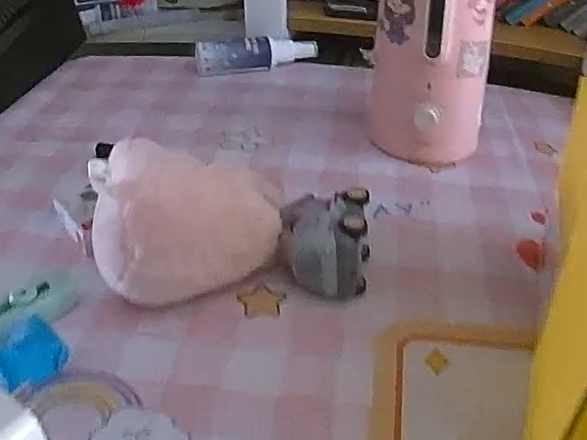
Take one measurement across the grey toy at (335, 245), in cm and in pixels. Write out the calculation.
Actual size ≈ 4.8 cm
Endpoints: (280, 245), (368, 245)
Size in the image = 368 − 280 = 88 px
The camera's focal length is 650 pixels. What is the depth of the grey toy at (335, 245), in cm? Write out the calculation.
Distance = focal length × actual size ÷ size in the image = 650 × 4.8 ÷ 88 = 35.5 cm
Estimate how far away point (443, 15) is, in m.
0.379
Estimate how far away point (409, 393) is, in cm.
29.5
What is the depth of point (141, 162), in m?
0.309
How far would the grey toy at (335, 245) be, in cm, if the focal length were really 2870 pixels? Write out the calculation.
Distance = focal length × actual size ÷ size in the image = 2870 × 4.8 ÷ 88 = 156.5 cm
